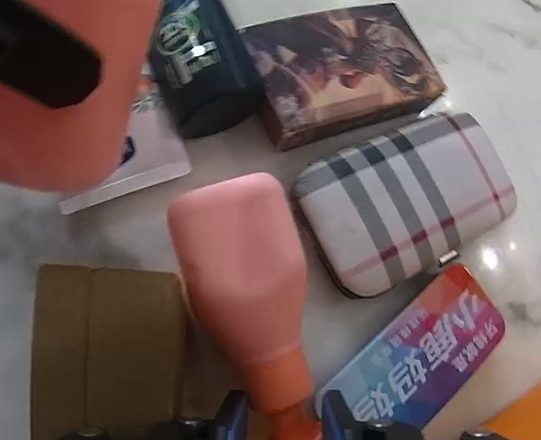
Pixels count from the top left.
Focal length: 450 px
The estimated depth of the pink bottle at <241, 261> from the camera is 14.2 cm.
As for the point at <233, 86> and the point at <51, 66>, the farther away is the point at <233, 86>.
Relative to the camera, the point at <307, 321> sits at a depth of 18.4 cm.
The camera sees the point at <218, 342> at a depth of 14.6 cm.
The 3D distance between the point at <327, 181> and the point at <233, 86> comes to 5.2 cm.
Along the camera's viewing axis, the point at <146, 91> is 18.1 cm out.
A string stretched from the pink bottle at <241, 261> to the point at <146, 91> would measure 8.8 cm.
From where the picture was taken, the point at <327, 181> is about 17.9 cm away.
